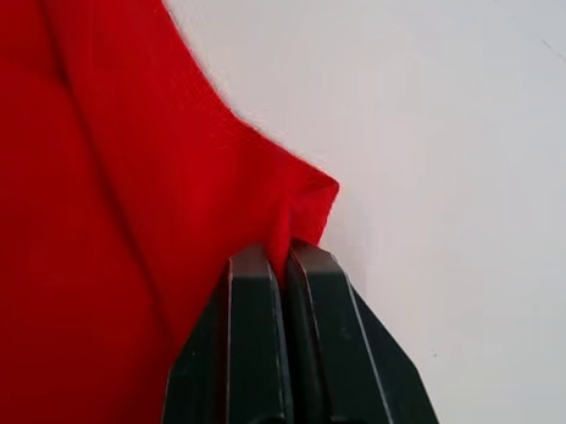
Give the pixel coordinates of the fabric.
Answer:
(43, 159)

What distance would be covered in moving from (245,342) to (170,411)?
0.01m

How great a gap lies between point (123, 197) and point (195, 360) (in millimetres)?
56

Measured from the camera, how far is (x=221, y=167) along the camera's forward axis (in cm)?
11.0

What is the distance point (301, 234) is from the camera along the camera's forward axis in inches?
3.88

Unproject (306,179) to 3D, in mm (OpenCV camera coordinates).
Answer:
(5, -7, 110)

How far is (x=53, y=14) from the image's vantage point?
0.452ft

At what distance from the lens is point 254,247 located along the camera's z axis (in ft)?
0.28

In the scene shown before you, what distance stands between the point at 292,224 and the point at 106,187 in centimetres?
4.7

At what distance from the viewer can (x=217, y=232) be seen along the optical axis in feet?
0.33

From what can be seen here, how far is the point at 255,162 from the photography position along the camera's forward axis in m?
0.11

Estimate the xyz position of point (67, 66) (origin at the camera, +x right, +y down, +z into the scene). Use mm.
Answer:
(-59, -40, 126)

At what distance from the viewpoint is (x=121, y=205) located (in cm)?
10.8

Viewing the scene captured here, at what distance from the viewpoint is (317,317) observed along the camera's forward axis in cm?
6.6

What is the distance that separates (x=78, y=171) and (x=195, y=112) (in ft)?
0.11
